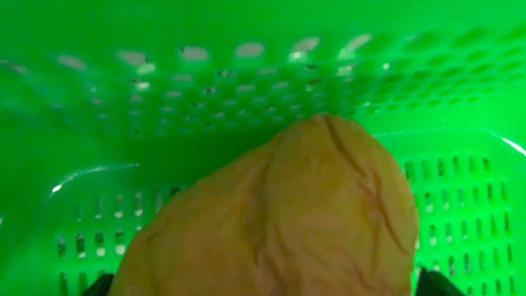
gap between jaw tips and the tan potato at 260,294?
about 26 mm
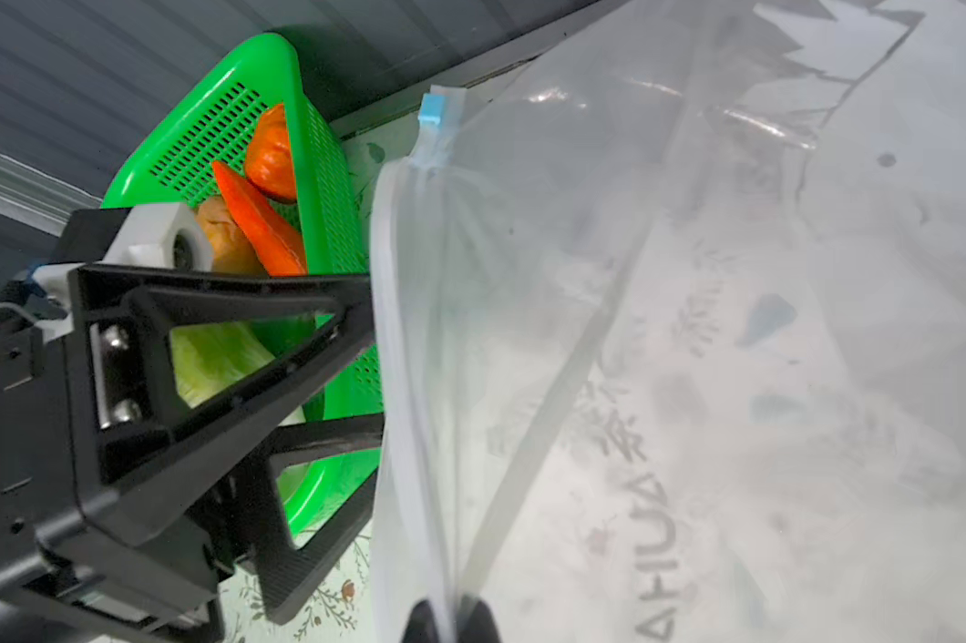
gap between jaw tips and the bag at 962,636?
about 239 mm
